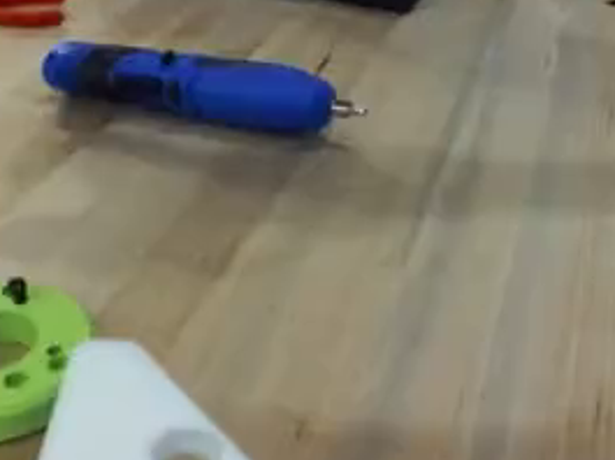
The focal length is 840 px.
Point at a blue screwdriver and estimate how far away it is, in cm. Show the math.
Pixel: (230, 91)
Endpoints: (42, 69), (365, 109)
Size in the image = √((365 - 42)² + (109 - 69)²) = 325 px
Actual size ≈ 22.8 cm
Depth = focal length × actual size / size in the image = 840 × 22.8 / 325 = 58.9 cm
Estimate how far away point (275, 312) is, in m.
0.432
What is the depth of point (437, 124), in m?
0.615
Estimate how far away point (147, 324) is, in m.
0.419
